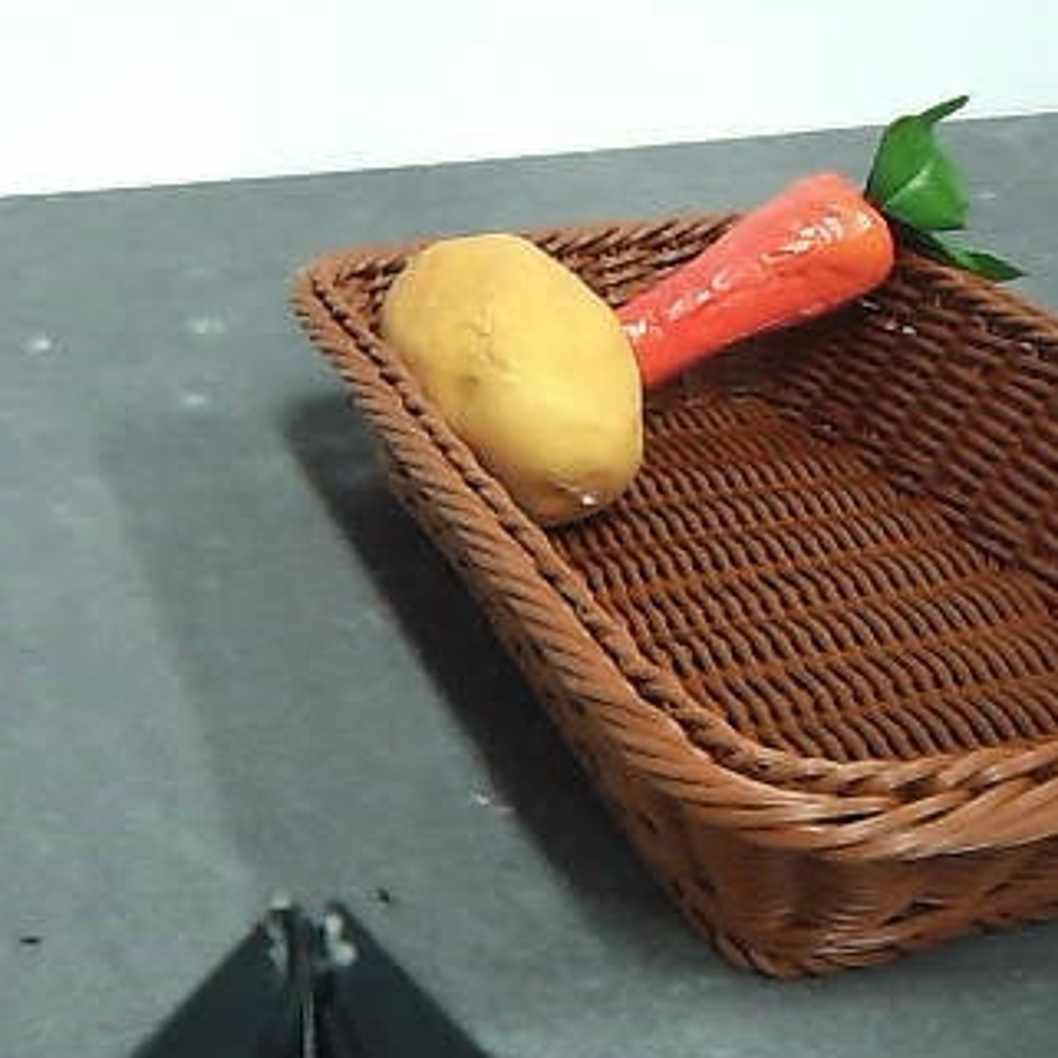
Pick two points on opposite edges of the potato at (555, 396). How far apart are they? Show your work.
Physical size ≈ 8.6 cm
Edge pixels: (425, 251), (630, 479)
Size in the image = √((630 − 425)² + (479 − 251)²) = 307 px
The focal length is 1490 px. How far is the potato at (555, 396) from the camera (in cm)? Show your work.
Depth = focal length × physical size / size in the image = 1490 × 8.6 / 307 = 41.7 cm
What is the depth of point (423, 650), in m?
0.387
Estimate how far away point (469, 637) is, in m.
0.391
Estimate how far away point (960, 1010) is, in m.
0.283
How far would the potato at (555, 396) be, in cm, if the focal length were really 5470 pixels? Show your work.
Depth = focal length × physical size / size in the image = 5470 × 8.6 / 307 = 153.2 cm
